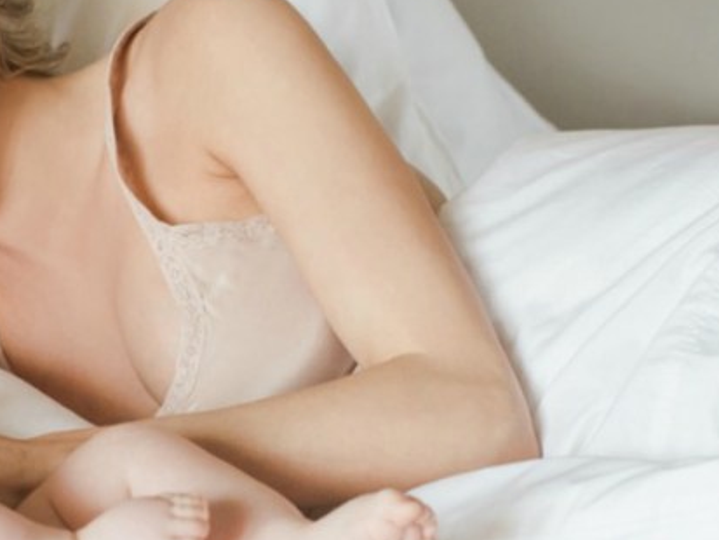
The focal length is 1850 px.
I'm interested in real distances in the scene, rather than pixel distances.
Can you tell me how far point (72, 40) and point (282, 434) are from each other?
0.73 m

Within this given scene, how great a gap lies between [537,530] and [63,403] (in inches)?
25.0

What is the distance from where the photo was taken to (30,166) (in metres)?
1.67

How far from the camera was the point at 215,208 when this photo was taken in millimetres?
1575

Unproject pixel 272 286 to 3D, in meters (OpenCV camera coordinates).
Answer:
(-0.07, 0.01, 1.55)

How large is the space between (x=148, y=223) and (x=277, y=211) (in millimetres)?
146

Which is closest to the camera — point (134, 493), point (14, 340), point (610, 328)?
point (134, 493)

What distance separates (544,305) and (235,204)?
27 centimetres

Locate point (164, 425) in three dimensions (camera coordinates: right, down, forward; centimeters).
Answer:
(-15, 12, 141)

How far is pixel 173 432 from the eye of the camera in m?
1.40

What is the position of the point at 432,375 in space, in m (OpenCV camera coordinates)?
(0.05, 0.08, 1.41)

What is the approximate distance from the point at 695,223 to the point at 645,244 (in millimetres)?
42

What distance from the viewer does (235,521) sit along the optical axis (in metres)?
1.21

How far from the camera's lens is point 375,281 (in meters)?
1.44

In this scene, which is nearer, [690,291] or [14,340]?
[690,291]

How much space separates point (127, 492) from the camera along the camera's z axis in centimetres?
125

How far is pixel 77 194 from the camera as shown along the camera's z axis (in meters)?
1.66

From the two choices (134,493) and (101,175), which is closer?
(134,493)

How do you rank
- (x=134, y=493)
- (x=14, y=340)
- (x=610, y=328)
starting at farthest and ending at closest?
(x=14, y=340) > (x=610, y=328) > (x=134, y=493)

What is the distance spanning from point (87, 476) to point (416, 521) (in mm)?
265

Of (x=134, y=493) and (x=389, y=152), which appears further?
(x=389, y=152)

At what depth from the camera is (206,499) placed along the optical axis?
3.97 ft

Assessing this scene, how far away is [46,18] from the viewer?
1.99 meters
